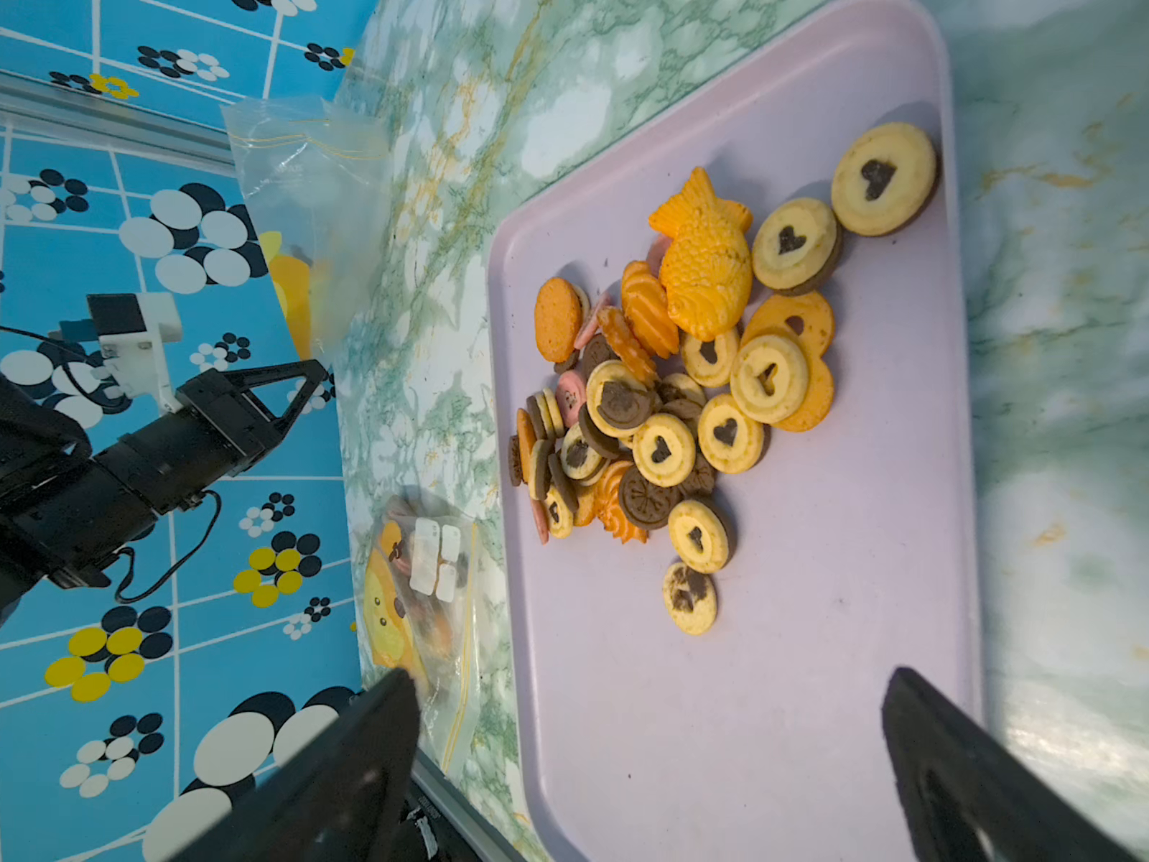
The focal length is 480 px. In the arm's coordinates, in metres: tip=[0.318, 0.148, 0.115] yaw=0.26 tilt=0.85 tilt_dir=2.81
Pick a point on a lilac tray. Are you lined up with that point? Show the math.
Lilac tray: at (704, 746)
Where the gripper would land if lowered vertically: (843, 568)
Gap right in the image ≈ -0.062 m
Gap up in the image ≈ -0.092 m
Image right, in the arm's axes = (cos(yaw), sin(yaw)) = (cos(0.26), sin(0.26)) = (0.966, 0.257)
Image up, in the arm's axes = (-sin(yaw), cos(yaw)) = (-0.257, 0.966)
Move = gap right × image right + gap up × image up = -0.062 × (0.966, 0.257) + (-0.092) × (-0.257, 0.966) = (-0.036, -0.105) m
Goal = tip + move = (0.318, 0.148) + (-0.036, -0.105) = (0.282, 0.043) m
Distance to move = √((-0.036)² + (-0.105)²) = 0.111 m
Lined up (within 0.02 m)? 0.111 ≥ 0.02, so no
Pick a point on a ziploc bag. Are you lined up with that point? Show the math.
Ziploc bag: at (416, 608)
Where the gripper would land if lowered vertically: (843, 568)
Gap right in the image ≈ -0.340 m
Gap up in the image ≈ -0.104 m
Image right, in the arm's axes = (cos(yaw), sin(yaw)) = (cos(0.26), sin(0.26)) = (0.966, 0.257)
Image up, in the arm's axes = (-sin(yaw), cos(yaw)) = (-0.257, 0.966)
Move = gap right × image right + gap up × image up = -0.340 × (0.966, 0.257) + (-0.104) × (-0.257, 0.966) = (-0.302, -0.188) m
Goal = tip + move = (0.318, 0.148) + (-0.302, -0.188) = (0.016, -0.040) m
Distance to move = √((-0.302)² + (-0.188)²) = 0.356 m
Lined up (within 0.02 m)? 0.356 ≥ 0.02, so no
